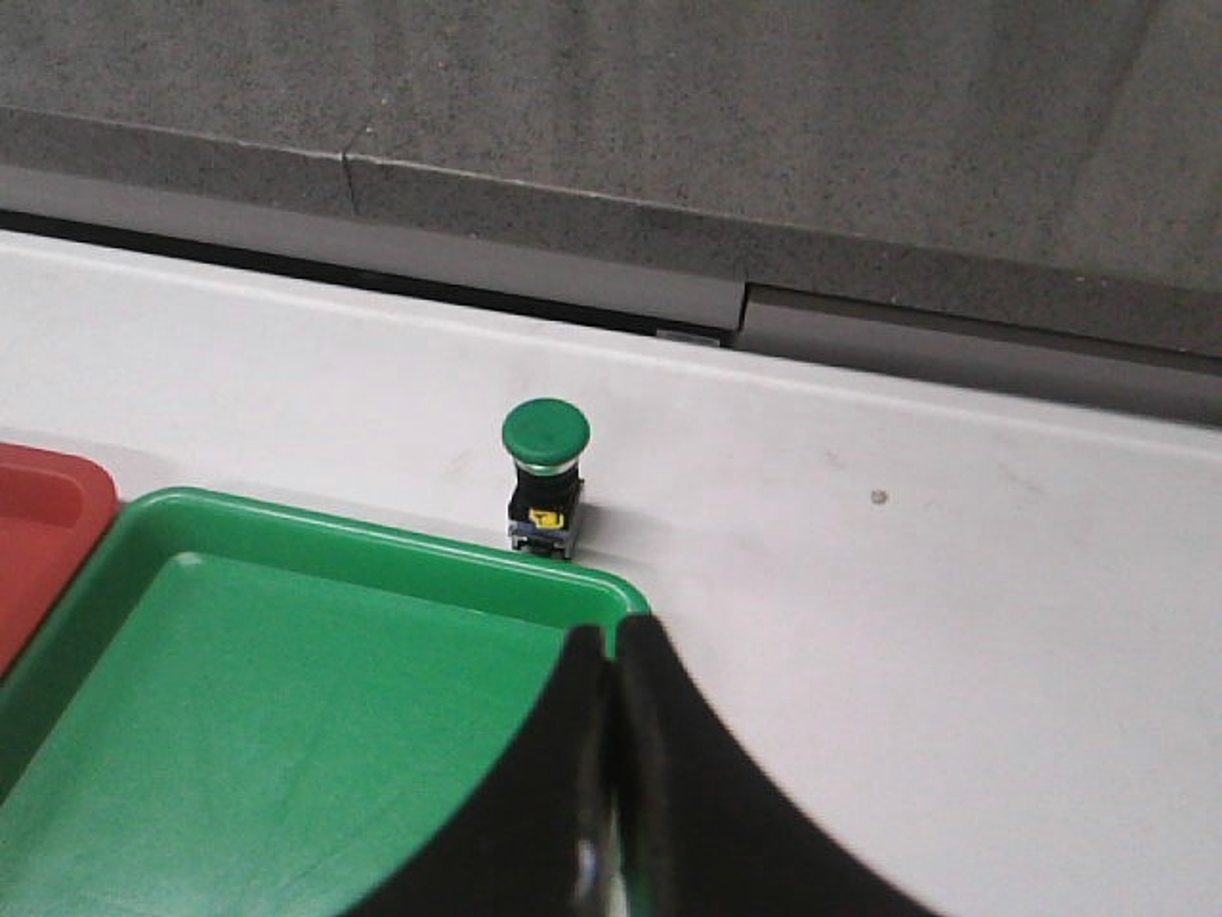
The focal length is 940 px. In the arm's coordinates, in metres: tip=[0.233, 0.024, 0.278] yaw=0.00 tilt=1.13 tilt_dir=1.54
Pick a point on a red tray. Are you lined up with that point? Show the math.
Red tray: at (58, 497)
Where the gripper would land if lowered straight down: below the image
Offset right in the image ≈ -0.250 m
Offset up in the image ≈ 0.232 m
Image right, in the arm's axes = (cos(yaw), sin(yaw)) = (cos(0.00), sin(0.00)) = (1.000, 0.000)
Image up, in the arm's axes = (-sin(yaw), cos(yaw)) = (0.000, 1.000)
Move = offset right × image right + offset up × image up = -0.250 × (1.000, 0.000) + 0.232 × (0.000, 1.000) = (-0.250, 0.232) m
New position = tip + move = (0.233, 0.024) + (-0.250, 0.232) = (-0.017, 0.256) m
Distance to move = √((-0.250)² + 0.232²) = 0.341 m
Lined up (within 0.02 m)? 0.341 ≥ 0.02, so no
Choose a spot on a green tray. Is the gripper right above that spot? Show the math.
Green tray: at (264, 692)
Where the gripper would land if lowered straight down: below the image
Offset right in the image ≈ -0.139 m
Offset up in the image ≈ 0.145 m
Image right, in the arm's axes = (cos(yaw), sin(yaw)) = (cos(0.00), sin(0.00)) = (1.000, 0.000)
Image up, in the arm's axes = (-sin(yaw), cos(yaw)) = (0.000, 1.000)
Move = offset right × image right + offset up × image up = -0.139 × (1.000, 0.000) + 0.145 × (0.000, 1.000) = (-0.139, 0.145) m
New position = tip + move = (0.233, 0.024) + (-0.139, 0.145) = (0.094, 0.169) m
Distance to move = √((-0.139)² + 0.145²) = 0.201 m
Lined up (within 0.02 m)? 0.201 ≥ 0.02, so no
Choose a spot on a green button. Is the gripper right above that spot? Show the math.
Green button: at (545, 430)
Where the gripper would land if lowered straight down: below the image
Offset right in the image ≈ -0.022 m
Offset up in the image ≈ 0.226 m
Image right, in the arm's axes = (cos(yaw), sin(yaw)) = (cos(0.00), sin(0.00)) = (1.000, 0.000)
Image up, in the arm's axes = (-sin(yaw), cos(yaw)) = (0.000, 1.000)
Move = offset right × image right + offset up × image up = -0.022 × (1.000, 0.000) + 0.226 × (0.000, 1.000) = (-0.022, 0.226) m
New position = tip + move = (0.233, 0.024) + (-0.022, 0.226) = (0.211, 0.250) m
Distance to move = √((-0.022)² + 0.226²) = 0.227 m
Lined up (within 0.02 m)? 0.227 ≥ 0.02, so no
